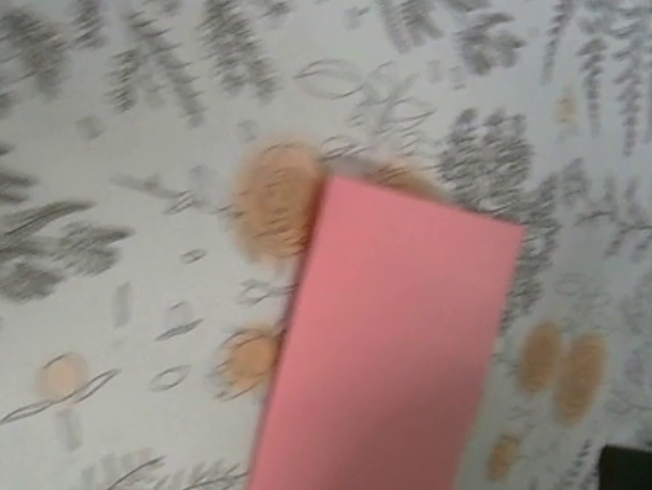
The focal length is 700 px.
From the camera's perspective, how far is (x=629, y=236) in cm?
30.7

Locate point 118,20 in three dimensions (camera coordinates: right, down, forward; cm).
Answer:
(-3.8, -4.2, 12.8)

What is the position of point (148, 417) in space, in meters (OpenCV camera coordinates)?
(-0.039, 0.038, 0.149)

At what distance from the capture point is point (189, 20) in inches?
5.47

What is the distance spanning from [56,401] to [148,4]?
7.9 cm

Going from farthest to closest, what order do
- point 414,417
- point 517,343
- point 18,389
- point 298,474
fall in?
1. point 517,343
2. point 414,417
3. point 298,474
4. point 18,389

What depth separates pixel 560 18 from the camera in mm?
235

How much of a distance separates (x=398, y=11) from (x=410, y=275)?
72mm

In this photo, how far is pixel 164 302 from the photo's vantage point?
0.482 ft

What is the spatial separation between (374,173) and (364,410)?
6.8cm

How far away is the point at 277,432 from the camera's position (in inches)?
7.02

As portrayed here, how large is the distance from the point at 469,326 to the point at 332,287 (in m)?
0.069

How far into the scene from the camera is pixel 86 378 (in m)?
0.136

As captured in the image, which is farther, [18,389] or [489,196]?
[489,196]

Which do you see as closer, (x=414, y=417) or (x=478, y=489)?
(x=414, y=417)

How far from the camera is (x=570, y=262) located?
0.274 meters

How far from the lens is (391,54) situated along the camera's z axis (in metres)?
0.182

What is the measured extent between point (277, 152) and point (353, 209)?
31 mm

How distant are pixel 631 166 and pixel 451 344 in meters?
0.122

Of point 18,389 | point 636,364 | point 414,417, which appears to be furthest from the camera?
point 636,364

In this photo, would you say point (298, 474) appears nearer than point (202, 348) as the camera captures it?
No

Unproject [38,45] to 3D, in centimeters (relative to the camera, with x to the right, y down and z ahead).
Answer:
(-5.0, -3.5, 11.8)

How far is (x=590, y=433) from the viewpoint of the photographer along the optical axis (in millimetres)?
321
